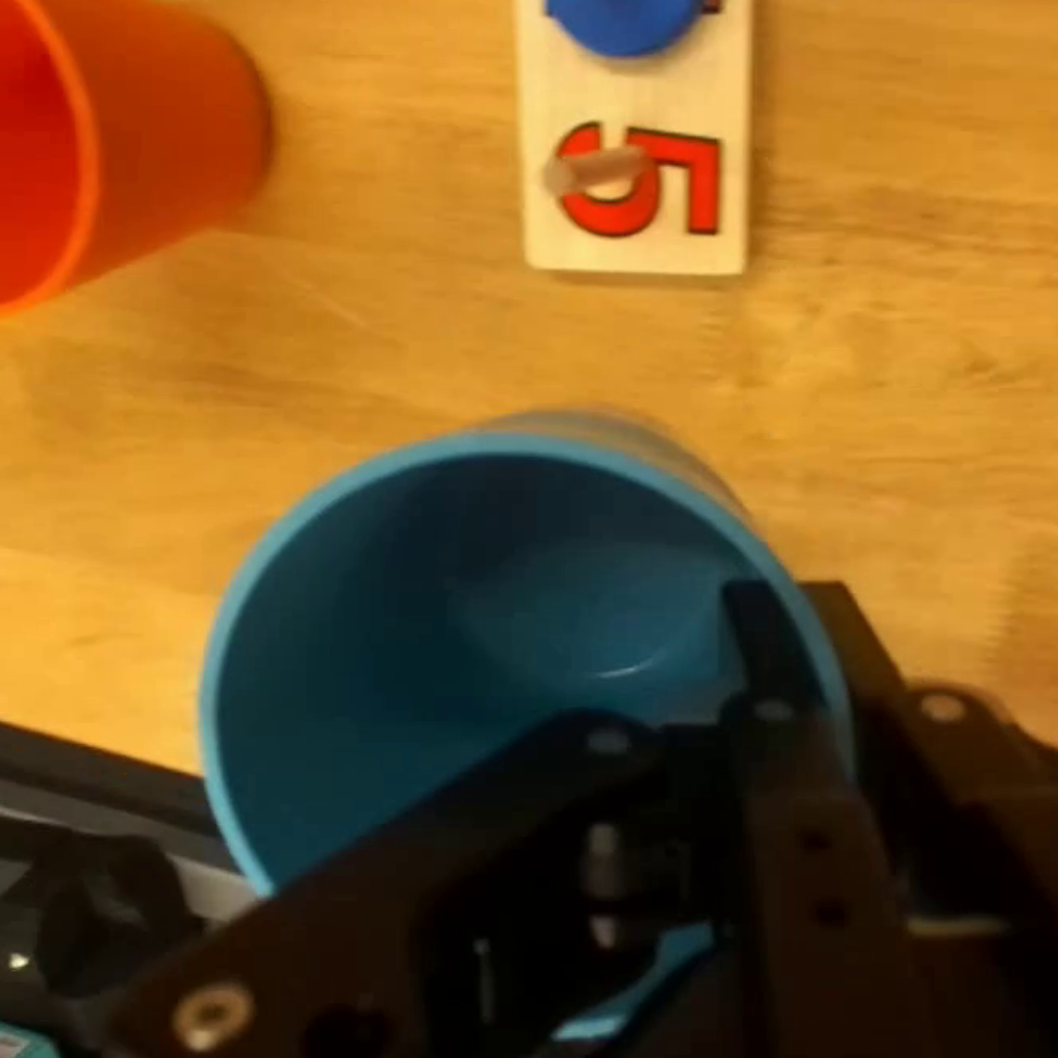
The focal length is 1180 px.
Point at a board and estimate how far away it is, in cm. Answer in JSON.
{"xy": [656, 222], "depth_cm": 28.0}
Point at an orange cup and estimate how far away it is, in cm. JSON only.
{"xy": [29, 106], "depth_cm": 31.1}
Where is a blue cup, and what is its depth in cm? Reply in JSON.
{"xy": [478, 590], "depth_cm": 20.2}
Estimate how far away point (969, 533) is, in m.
0.295
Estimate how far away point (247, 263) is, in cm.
33.0
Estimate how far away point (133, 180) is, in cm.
25.5
